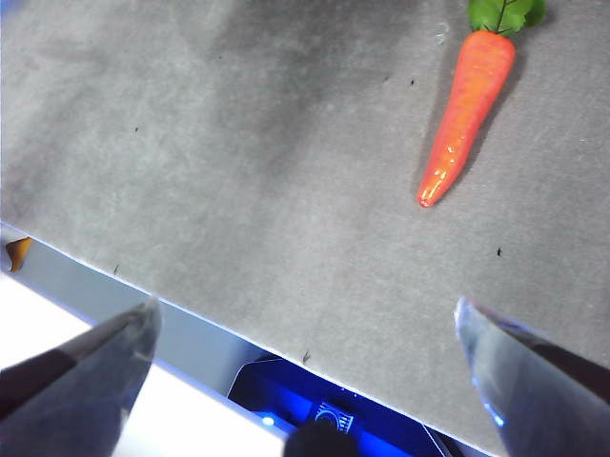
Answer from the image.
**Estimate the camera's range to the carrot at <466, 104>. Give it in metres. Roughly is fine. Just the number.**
0.32

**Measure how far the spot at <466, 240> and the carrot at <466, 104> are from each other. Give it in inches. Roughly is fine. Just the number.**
4

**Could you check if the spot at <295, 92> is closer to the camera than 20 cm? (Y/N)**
N

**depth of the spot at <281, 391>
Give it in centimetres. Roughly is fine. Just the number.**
95

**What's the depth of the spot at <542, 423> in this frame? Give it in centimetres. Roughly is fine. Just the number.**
9

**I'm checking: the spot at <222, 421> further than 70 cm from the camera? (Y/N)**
N

